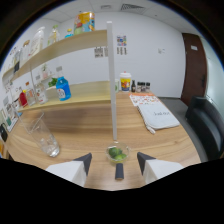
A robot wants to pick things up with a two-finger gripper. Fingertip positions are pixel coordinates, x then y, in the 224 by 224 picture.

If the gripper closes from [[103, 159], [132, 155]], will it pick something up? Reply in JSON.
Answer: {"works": true}

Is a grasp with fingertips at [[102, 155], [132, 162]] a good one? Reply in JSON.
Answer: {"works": true}

